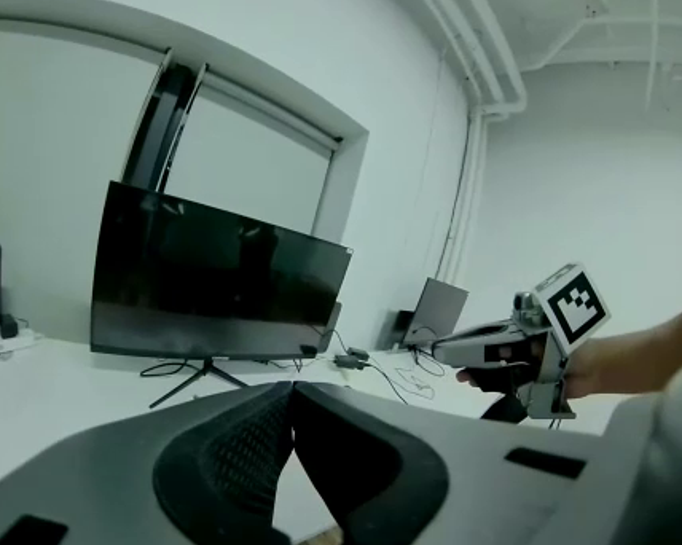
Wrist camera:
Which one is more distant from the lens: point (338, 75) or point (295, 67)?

point (338, 75)

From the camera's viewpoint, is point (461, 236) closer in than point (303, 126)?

no

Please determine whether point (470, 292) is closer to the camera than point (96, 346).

no

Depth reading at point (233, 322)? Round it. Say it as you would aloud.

fifty-three centimetres

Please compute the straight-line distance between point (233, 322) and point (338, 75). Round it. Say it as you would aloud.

one hundred four centimetres

